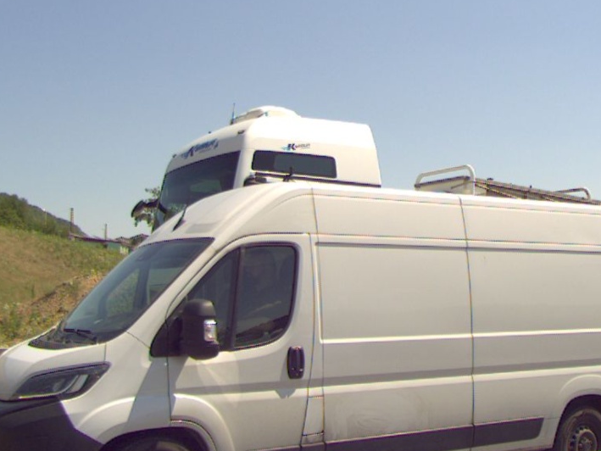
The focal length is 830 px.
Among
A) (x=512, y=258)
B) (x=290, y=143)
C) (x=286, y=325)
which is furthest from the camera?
(x=290, y=143)

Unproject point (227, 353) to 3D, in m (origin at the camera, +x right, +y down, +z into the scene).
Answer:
(-0.48, 0.83, 5.59)

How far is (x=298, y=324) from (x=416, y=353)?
1.02 meters

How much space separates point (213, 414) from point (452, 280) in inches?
89.6

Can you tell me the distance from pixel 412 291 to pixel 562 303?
1680 mm

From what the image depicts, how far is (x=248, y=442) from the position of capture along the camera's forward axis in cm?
566

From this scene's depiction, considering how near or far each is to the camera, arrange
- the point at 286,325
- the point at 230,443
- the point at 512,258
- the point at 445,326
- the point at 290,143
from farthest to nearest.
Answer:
the point at 290,143 → the point at 512,258 → the point at 445,326 → the point at 286,325 → the point at 230,443

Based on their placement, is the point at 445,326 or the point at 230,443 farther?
the point at 445,326

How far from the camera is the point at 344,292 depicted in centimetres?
606

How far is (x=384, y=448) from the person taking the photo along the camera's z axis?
240 inches

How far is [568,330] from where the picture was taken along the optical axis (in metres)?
7.22

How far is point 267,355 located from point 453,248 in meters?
1.86

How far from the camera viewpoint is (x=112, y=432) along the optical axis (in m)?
5.30

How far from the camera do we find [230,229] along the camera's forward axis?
651 cm

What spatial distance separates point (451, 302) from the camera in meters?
6.56

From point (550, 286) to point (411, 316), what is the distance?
1567 mm

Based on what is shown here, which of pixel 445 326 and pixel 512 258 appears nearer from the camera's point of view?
pixel 445 326

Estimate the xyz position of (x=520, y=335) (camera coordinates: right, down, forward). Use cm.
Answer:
(187, 89, 690)

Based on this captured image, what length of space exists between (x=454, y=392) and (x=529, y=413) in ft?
2.82

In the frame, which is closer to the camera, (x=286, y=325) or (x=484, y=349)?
(x=286, y=325)

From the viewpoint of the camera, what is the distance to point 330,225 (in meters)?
6.10

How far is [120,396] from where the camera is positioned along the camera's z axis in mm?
5354

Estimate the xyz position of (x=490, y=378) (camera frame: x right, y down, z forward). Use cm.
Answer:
(157, 120, 671)
